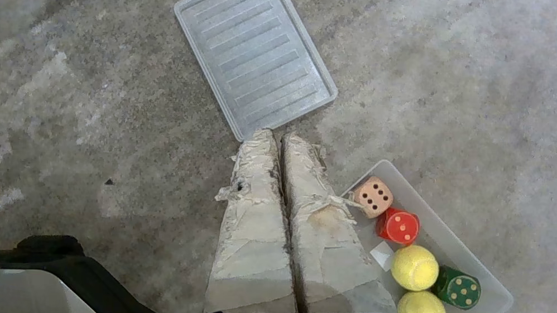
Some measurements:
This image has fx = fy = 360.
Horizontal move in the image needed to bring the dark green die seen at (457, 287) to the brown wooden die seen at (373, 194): left.
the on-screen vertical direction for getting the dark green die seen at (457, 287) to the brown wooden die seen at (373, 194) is up
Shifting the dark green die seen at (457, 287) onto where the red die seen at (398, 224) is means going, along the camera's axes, 8 centimetres to the left, 9 centimetres up and 1 centimetre forward.
